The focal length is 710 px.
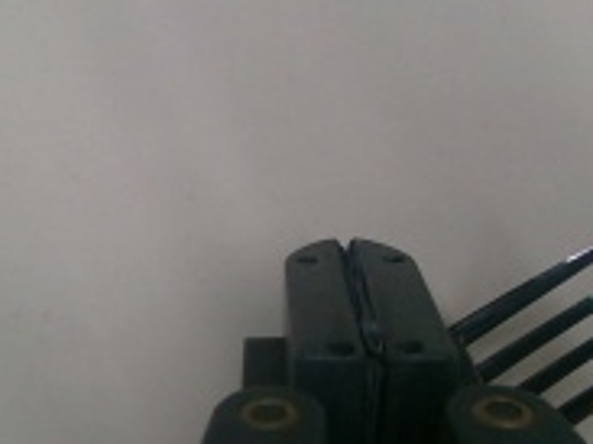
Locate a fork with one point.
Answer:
[575,309]

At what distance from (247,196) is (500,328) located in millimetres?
47

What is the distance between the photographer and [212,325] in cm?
11.4

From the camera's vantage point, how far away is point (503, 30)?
130 mm

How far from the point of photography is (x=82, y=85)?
0.121 m

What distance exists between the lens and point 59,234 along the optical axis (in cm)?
11.5

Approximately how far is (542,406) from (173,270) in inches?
2.54

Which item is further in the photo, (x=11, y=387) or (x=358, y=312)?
(x=11, y=387)

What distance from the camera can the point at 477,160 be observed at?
0.124 m

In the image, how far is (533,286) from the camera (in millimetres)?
118

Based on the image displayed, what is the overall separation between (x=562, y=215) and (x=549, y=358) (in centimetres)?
2.5

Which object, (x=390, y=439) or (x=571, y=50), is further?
(x=571, y=50)

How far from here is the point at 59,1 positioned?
124mm

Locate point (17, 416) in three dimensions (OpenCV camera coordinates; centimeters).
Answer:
(-4.4, 3.0, 10.8)

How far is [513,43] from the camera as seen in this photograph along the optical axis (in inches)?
5.11

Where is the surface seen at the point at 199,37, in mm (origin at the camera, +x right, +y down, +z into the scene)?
(-17, -32, 125)

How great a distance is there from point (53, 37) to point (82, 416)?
6.5 centimetres
